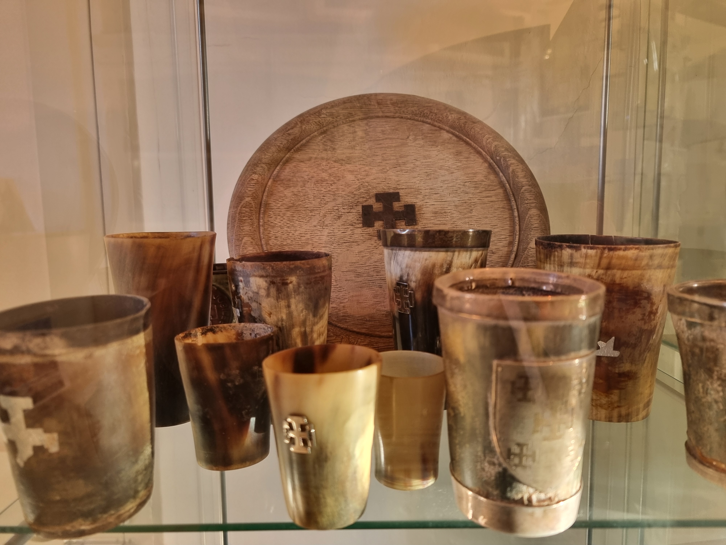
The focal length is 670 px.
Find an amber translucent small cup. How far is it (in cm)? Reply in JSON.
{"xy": [226, 392], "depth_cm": 35.0}
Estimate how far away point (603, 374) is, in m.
0.384
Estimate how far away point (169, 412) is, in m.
0.408
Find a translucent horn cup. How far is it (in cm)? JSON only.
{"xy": [518, 392], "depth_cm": 28.6}
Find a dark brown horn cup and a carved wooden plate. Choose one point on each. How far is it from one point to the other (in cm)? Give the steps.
Dark brown horn cup: pixel (168, 296), depth ≈ 39.5 cm
Carved wooden plate: pixel (391, 180), depth ≈ 49.4 cm
Difference across the image ≈ 15.9 cm
Depth difference = 49.4 − 39.5 = 9.9 cm
Straight-line distance = √(difference across the image² + depth difference²) = √(15.9² + 9.9²) = 18.7 cm
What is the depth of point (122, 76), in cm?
53.3
